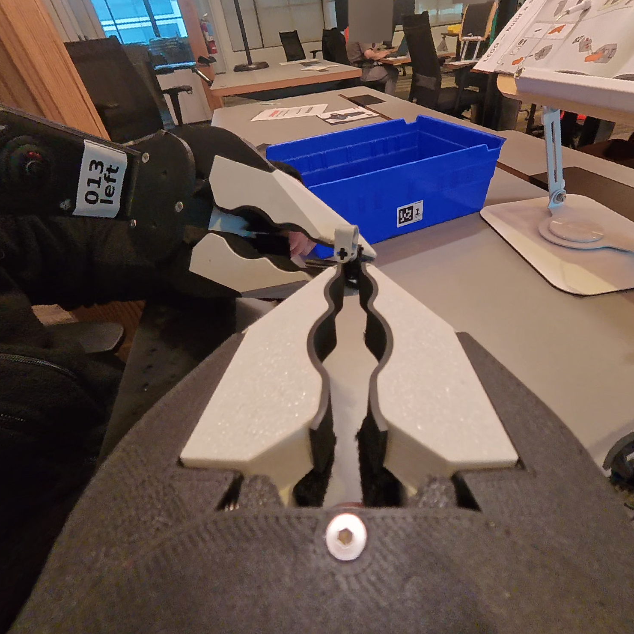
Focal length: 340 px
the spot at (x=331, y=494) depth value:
9 in
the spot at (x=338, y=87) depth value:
72 in
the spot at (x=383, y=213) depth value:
17 in
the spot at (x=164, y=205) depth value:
8 in
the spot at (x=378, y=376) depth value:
3 in
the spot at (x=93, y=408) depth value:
12 in
